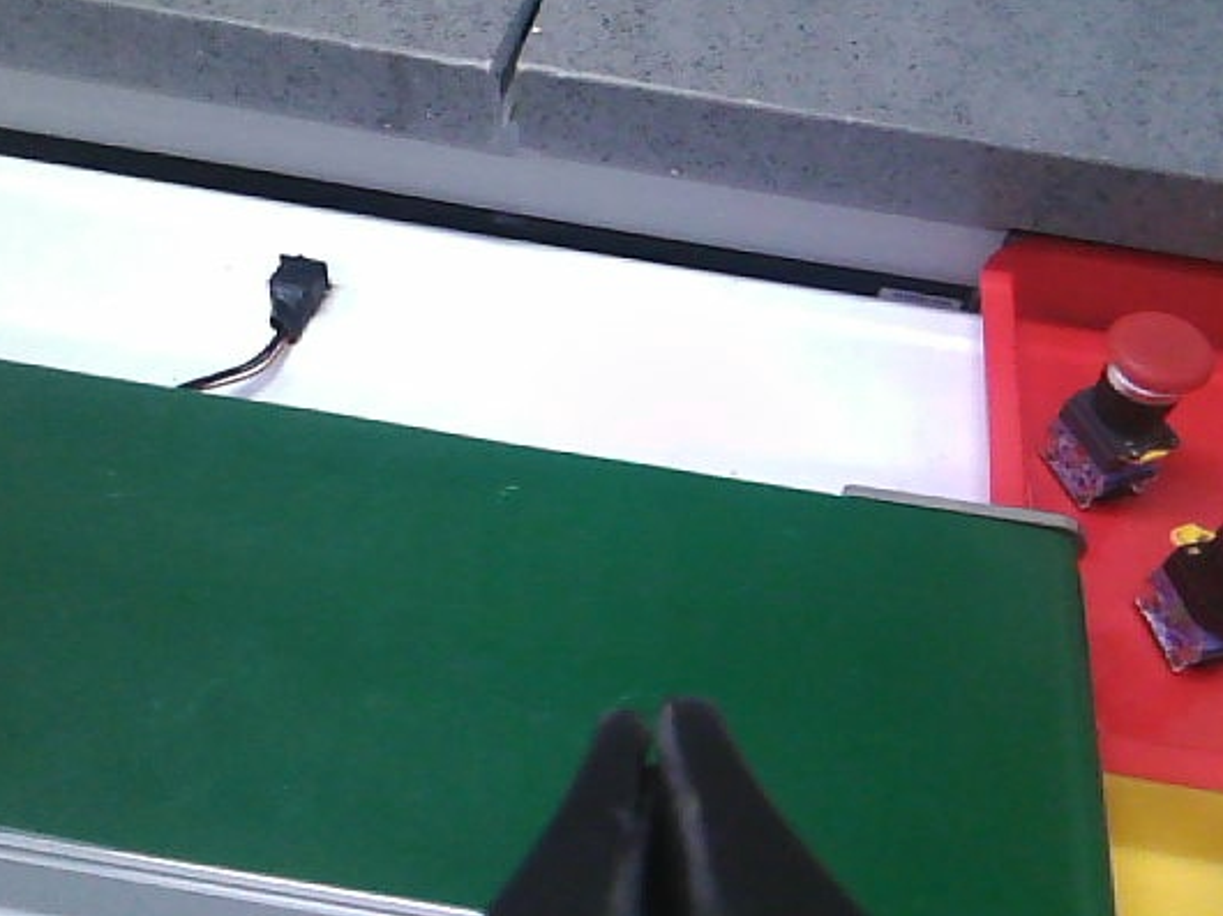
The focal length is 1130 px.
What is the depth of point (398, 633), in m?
0.33
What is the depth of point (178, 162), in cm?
54.1
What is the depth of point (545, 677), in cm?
32.1
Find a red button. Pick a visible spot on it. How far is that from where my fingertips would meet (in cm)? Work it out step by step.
Where the fingertips would meet: pixel (675, 797), depth ≈ 11.7 cm
Red button: pixel (1164, 356), depth ≈ 40.2 cm
Ahead = object depth - fingertip depth = 40.2 - 11.7 = 28.5 cm
Right of the fingertips ≈ 17.9 cm
Down from the fingertips ≈ -7.7 cm
Distance = sqrt(ahead^2 + right^2 + down^2) = sqrt(28.5^2 + 17.9^2 + (-7.7)^2) = 34.5 cm
